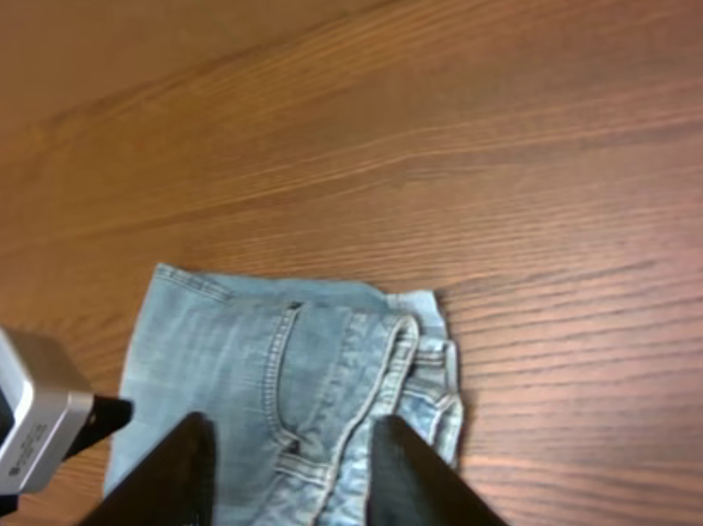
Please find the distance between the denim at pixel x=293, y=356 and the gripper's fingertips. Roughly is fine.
around 0.32 m
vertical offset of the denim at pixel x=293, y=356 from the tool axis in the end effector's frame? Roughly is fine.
down: 0.18 m
